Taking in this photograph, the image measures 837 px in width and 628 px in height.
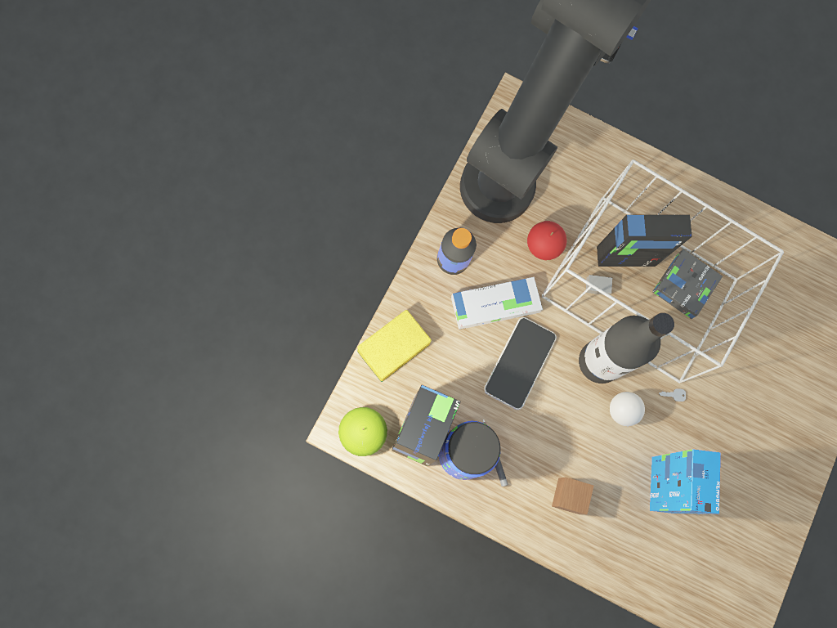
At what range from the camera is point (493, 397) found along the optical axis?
141.7 centimetres

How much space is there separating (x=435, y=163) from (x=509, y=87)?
703 mm

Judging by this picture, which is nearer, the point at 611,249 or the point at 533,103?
the point at 533,103

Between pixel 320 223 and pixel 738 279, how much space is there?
1.084 m

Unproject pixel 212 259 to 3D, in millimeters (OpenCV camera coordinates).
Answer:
(-521, -137, 2139)

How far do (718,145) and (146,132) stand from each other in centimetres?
153.4

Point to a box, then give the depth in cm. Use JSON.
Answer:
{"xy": [426, 426], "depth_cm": 124.2}

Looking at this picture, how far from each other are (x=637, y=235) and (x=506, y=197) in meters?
0.237

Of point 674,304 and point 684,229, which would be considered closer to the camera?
point 684,229

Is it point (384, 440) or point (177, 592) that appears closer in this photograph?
point (384, 440)

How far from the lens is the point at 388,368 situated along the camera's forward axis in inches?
54.23

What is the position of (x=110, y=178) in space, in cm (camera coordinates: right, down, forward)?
(-78.6, -34.6, 216.7)

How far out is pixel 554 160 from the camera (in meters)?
1.528

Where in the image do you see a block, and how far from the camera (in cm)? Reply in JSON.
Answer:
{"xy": [600, 283], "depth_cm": 146.2}

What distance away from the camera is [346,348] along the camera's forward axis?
6.937ft

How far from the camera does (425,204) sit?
221.8 cm

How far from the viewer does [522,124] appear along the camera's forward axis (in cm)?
125.3

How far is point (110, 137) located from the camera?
2192 millimetres

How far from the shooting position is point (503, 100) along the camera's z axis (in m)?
1.547
